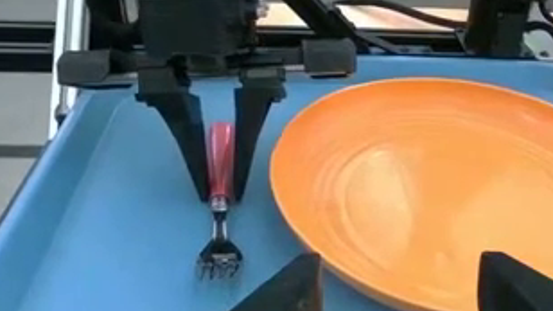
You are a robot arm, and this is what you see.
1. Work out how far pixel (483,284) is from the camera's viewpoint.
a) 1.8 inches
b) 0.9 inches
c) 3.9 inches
c
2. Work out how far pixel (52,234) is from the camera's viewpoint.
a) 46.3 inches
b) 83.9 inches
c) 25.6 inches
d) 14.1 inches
d
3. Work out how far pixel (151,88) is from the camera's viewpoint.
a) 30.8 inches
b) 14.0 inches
b
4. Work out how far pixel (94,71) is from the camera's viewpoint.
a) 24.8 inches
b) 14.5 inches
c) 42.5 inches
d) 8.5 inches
b
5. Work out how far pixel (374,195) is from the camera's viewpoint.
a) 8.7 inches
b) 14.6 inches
b
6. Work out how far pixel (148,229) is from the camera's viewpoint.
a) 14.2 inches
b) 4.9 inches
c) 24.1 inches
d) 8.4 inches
a
